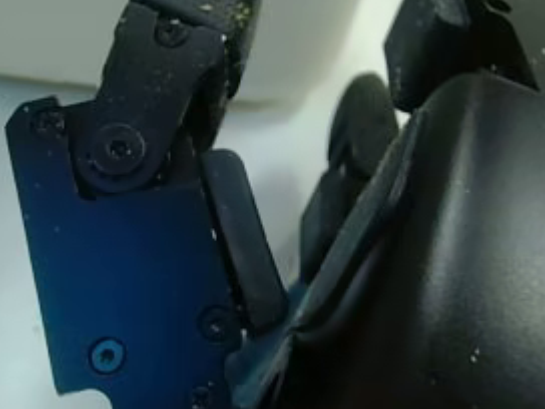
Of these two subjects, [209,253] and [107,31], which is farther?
[107,31]

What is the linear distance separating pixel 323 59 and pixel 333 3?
23 millimetres

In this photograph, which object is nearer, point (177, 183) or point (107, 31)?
point (177, 183)

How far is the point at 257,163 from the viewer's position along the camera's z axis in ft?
0.67

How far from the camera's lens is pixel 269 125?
21.5 cm

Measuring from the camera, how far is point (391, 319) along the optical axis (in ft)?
0.20

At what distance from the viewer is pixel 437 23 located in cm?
9.8

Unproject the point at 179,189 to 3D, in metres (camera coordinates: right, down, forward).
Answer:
(-0.012, -0.002, 0.078)

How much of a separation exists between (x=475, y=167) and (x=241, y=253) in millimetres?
31

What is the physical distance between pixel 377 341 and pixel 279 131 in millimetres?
159

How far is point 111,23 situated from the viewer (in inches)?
7.34

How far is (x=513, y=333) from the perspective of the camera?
2.37 inches

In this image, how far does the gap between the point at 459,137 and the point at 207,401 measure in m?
0.04

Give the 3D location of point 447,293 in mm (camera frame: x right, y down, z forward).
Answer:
(18, 9, 61)

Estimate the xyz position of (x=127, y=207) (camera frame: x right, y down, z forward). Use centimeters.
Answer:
(-1.9, 0.0, 7.7)

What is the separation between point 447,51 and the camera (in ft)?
0.33

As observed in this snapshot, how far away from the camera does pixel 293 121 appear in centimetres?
21.9

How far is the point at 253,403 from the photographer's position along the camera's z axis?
71mm
